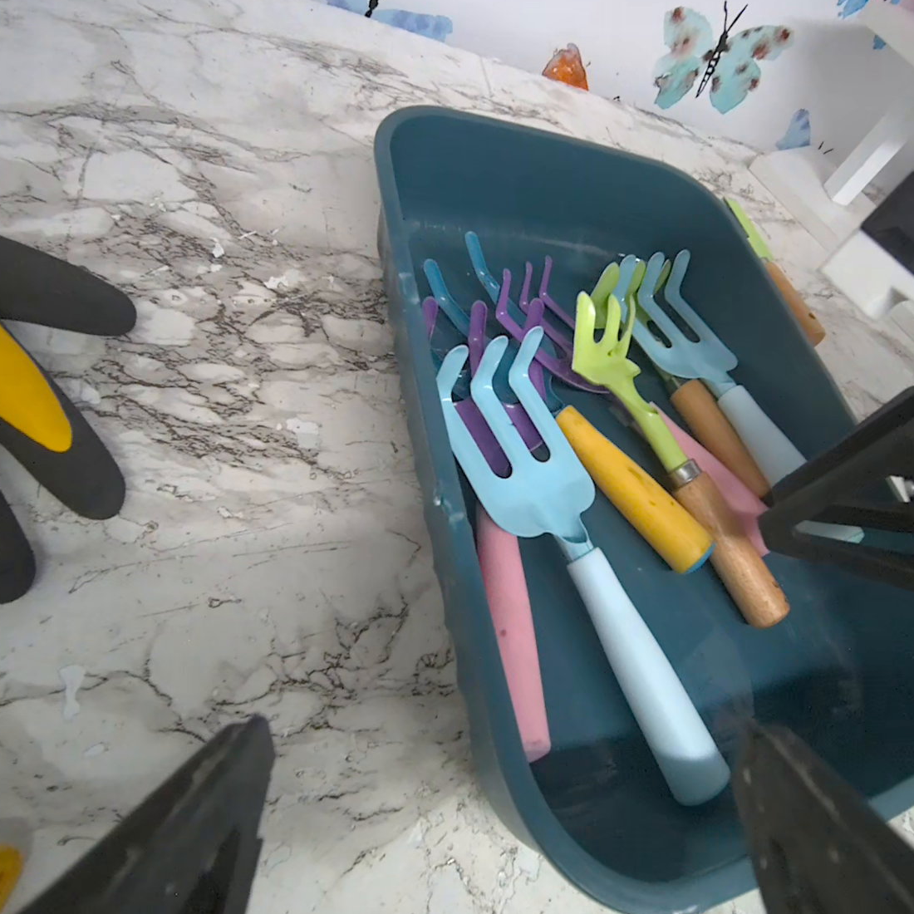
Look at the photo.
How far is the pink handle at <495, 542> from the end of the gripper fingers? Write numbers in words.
one hundred forty-nine millimetres
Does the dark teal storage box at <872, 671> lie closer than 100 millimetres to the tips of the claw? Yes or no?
no
